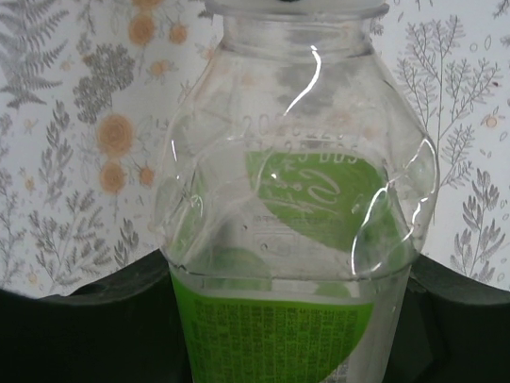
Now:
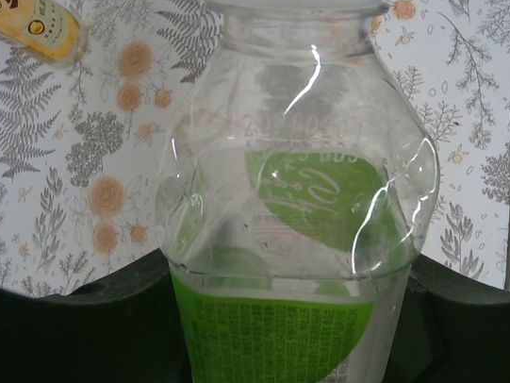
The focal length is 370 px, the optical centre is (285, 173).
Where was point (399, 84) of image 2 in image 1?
[437, 35]
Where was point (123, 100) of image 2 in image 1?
[135, 32]
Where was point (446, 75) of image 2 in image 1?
[491, 29]
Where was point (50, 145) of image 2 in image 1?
[57, 77]
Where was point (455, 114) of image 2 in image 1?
[496, 74]
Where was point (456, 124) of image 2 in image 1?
[496, 84]
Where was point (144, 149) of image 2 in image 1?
[156, 88]
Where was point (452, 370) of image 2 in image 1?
on the gripper
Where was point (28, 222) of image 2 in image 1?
[34, 155]
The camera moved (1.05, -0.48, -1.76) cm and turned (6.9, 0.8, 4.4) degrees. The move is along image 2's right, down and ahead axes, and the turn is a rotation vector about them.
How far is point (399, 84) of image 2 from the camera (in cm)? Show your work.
Match in image 1: (437, 35)
Lens distortion: small
Without the rotation = (437, 35) rotated by (-6.9, -0.8, -4.4) degrees = (417, 74)
Disparity in x = 417 - 399 = 18 px
Pixels from centre = 417 - 285 = 132 px
Depth = (focal length * move right - pixels from centre * move ahead) / disparity = (370 * 1.05 - 132 * (-1.76)) / 18 = (388.5 - (-232.32)) / 18 = 620.82 / 18 = 34.5 cm
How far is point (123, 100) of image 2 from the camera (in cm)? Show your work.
Match in image 1: (135, 32)
Lens distortion: small
Without the rotation = (135, 32) rotated by (-6.9, -0.8, -4.4) degrees = (126, 92)
Disparity in y = 92 - 100 = -8 px, too small to triangulate
Estimated depth ~ 38.8 cm
